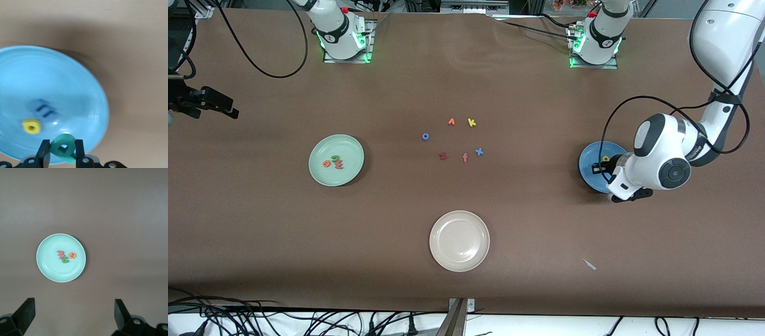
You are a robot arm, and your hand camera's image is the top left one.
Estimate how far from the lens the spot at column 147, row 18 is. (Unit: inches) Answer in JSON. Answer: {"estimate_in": 7.2}
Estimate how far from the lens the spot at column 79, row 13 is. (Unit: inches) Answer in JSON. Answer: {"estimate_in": 7.0}
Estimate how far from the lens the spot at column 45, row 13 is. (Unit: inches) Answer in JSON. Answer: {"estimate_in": 7.0}
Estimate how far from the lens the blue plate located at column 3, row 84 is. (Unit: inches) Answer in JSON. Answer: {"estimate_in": 8.1}
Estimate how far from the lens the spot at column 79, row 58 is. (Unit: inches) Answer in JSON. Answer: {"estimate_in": 7.9}
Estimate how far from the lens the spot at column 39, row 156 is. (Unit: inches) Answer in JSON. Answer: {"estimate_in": 4.8}
